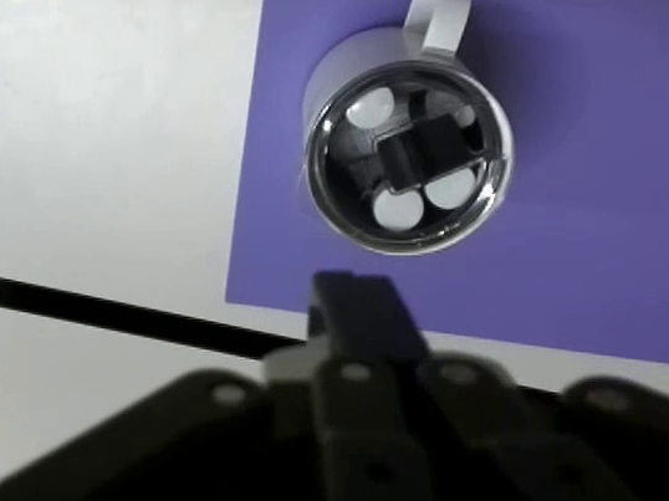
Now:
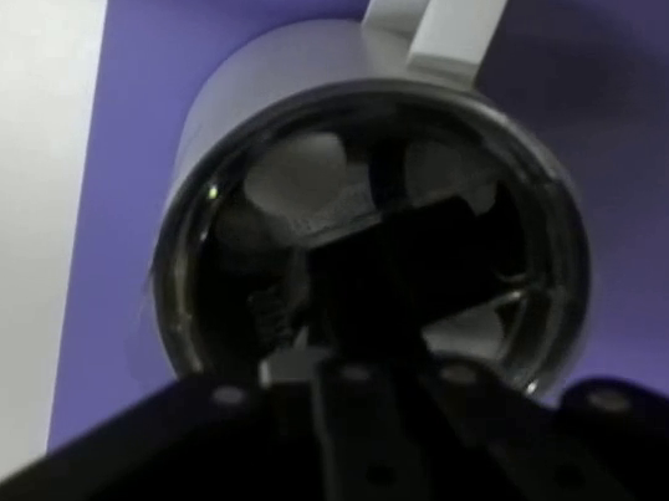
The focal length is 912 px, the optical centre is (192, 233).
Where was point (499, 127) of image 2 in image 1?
[469, 82]
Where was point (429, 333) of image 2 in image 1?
[437, 180]
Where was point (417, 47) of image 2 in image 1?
[426, 43]
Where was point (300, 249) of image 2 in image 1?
[374, 142]
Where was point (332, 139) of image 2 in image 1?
[386, 90]
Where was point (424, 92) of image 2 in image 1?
[430, 66]
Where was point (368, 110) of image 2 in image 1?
[403, 75]
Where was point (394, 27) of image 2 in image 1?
[419, 31]
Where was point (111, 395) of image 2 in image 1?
[264, 254]
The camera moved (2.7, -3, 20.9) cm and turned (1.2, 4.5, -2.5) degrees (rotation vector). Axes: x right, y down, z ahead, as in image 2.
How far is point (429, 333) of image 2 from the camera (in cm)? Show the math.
Same point in image 1: (437, 180)
Lens distortion: small
Corrected for the turn = (437, 180) rotated by (-1.2, -4.5, 2.5) degrees = (363, 209)
Shift in y = 209 - 333 = -124 px
Pixels from centre = 209 - 233 = -24 px
Depth = (focal length × move down - pixels from centre × move ahead) / shift = (912 × (-3) - (-24) × 20.9) / (-124) = (-2736 - (-501.6)) / (-124) = -2234.4 / (-124) = 18.0 cm
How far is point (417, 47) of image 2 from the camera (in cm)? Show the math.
Same point in image 1: (426, 43)
Lens distortion: small
Corrected for the turn = (426, 43) rotated by (-1.2, -4.5, 2.5) degrees = (358, 75)
Shift in x = 358 - 417 = -59 px
Pixels from centre = 358 - 192 = 166 px
Depth = (focal length × move right - pixels from centre × move ahead) / shift = (912 × 2.7 - 166 × 20.9) / (-59) = (2462.4 - 3469.4) / (-59) = -1007 / (-59) = 17.1 cm
